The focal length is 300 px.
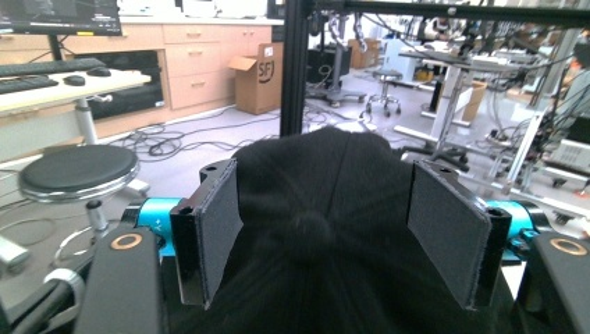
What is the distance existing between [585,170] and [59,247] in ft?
10.551

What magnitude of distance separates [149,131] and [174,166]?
68.7 cm

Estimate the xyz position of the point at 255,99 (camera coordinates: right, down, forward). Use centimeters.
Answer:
(-37.8, -64.0, 286.8)

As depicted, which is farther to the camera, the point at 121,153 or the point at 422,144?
the point at 422,144

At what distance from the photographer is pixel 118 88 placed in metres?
1.286

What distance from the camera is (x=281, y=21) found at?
3.334 m

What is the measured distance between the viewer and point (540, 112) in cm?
175.5

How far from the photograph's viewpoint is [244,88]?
9.555 feet

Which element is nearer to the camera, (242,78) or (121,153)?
(121,153)

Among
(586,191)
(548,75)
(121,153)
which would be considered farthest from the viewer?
(586,191)

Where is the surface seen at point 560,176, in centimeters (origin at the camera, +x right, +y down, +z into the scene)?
(188.0, 6.5, 212.6)

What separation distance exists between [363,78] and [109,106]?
11.093 ft

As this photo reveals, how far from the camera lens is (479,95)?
3203mm

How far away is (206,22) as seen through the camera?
103.54 inches

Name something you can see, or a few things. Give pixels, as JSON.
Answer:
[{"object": "hat", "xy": [334, 230]}]

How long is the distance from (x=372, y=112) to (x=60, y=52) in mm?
2727

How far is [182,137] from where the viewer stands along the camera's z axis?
2373mm

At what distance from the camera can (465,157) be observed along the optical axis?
7.441ft
